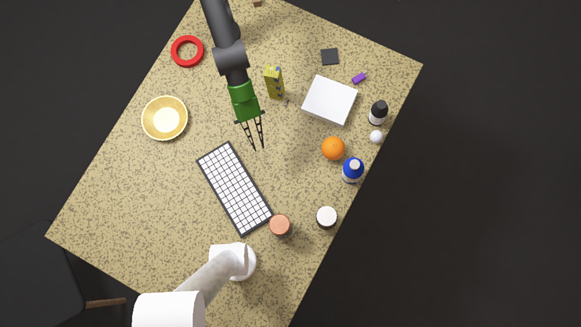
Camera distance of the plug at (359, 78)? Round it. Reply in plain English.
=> The camera is 162 centimetres from the plug at (359, 78).
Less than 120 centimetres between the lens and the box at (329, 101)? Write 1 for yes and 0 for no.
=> 0
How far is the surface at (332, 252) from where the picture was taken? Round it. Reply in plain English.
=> 241 centimetres.
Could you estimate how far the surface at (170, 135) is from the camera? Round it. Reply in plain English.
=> 162 centimetres.
